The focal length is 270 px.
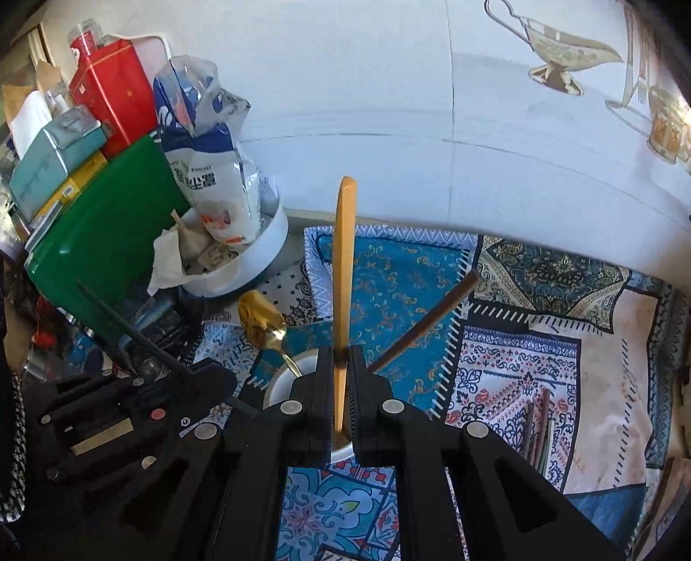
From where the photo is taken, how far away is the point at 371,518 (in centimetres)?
18.8

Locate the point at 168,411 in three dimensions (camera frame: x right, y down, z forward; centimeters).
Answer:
(-7.6, 5.6, 8.9)

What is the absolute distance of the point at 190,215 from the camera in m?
0.379

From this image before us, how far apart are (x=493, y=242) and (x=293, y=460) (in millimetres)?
310

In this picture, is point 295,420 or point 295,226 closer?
point 295,420

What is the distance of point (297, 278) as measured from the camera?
37.2cm

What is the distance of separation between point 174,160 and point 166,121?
8.1 cm

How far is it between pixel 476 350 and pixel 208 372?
27.1 centimetres

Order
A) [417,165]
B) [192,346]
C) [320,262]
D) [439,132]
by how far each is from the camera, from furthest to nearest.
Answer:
1. [320,262]
2. [192,346]
3. [417,165]
4. [439,132]

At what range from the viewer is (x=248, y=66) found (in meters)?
0.224

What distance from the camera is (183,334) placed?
304mm

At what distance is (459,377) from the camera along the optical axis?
0.863 ft

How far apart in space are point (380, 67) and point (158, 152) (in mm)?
342

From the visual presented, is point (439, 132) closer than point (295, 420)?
No

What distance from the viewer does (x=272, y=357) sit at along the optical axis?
1.037 feet

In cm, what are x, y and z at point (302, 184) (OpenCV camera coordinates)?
(-5.9, -13.4, 35.9)

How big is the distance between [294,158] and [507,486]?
36.8 centimetres

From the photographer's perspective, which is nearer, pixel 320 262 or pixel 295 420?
pixel 295 420

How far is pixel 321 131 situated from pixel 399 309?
23.2 centimetres

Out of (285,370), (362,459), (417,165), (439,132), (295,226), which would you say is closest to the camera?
(362,459)

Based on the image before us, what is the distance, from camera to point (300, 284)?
36.7 centimetres

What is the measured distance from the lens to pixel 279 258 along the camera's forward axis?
0.395 metres

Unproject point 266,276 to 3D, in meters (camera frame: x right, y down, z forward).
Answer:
(-0.113, -0.006, 0.377)
